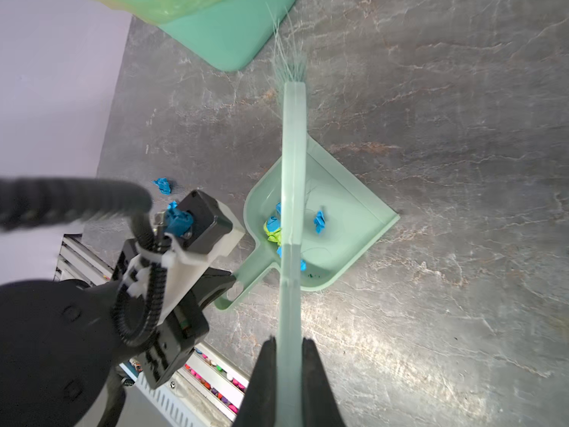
Estimate the camera's range to the brush at (x=293, y=147). Reply in plain English. -> The camera is separated from the brush at (x=293, y=147) by 4.1 in.
the surface at (x=55, y=100) or the surface at (x=194, y=124) nearer to camera
Reply in plain English. -> Between the surface at (x=55, y=100) and the surface at (x=194, y=124), the one more in the foreground is the surface at (x=194, y=124).
Tell me the distance from the viewpoint to the surface at (x=224, y=391). Reply in plain English. -> The distance between the lens and the surface at (x=224, y=391) is 13.9 in.
Tell me how far it is between the surface at (x=224, y=391) and the brush at (x=293, y=147). Reply in plain English. -> Measured point to point, the surface at (x=224, y=391) and the brush at (x=293, y=147) are 14.4 in apart.
Is the surface at (x=521, y=240) nearer to the point the photo was taken from than the surface at (x=419, y=148)? (yes/no) -> yes
Camera-to-surface at (x=191, y=279) range? Reply in plain English. -> In this image, the depth of the surface at (x=191, y=279) is roughly 7.3 in.
